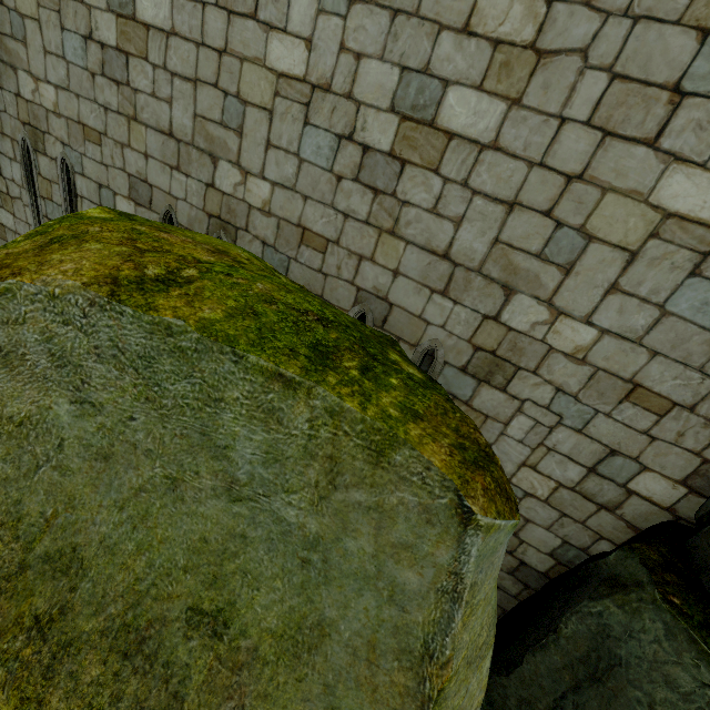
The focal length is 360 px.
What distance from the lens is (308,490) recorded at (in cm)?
166

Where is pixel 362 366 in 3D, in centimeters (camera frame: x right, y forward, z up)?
(4, 194, -6)

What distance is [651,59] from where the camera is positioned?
2600mm

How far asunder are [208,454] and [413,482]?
1021 millimetres

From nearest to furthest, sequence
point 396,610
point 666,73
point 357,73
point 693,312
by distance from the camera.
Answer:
point 396,610
point 666,73
point 693,312
point 357,73

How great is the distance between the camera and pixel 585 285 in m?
3.30

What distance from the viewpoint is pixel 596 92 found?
2.79 m

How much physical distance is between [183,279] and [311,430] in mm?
1159

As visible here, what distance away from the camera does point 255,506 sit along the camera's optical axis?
5.72ft

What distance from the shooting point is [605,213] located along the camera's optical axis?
304 cm

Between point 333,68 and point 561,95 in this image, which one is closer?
point 561,95

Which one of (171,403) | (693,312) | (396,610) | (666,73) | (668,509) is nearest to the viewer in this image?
(396,610)

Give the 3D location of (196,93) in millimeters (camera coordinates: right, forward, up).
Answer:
(-1887, 4238, 3119)

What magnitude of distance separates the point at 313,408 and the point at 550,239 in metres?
2.90

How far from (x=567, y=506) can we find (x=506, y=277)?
2.84 metres

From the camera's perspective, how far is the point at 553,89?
9.48 ft

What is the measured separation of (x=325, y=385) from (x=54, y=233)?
7.45 ft

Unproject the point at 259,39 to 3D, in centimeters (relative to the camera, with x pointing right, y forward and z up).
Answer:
(-100, 371, 330)

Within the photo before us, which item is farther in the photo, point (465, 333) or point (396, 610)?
point (465, 333)

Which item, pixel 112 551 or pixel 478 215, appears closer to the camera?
pixel 112 551

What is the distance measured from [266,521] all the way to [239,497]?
0.60ft

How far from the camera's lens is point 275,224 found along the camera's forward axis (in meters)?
4.46

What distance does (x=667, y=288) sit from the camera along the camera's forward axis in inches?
120
